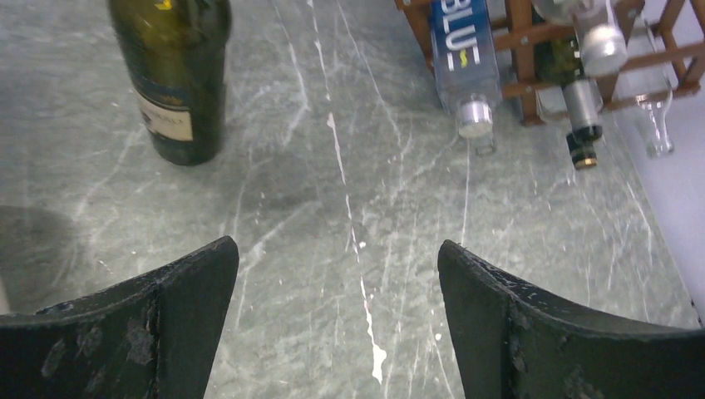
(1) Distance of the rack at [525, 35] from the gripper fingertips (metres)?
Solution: 0.388
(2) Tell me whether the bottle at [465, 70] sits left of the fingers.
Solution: no
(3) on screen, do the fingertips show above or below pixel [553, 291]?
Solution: above
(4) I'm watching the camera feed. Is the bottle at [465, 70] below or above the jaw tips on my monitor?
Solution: above
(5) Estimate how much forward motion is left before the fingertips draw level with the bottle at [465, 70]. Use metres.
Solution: 0.241
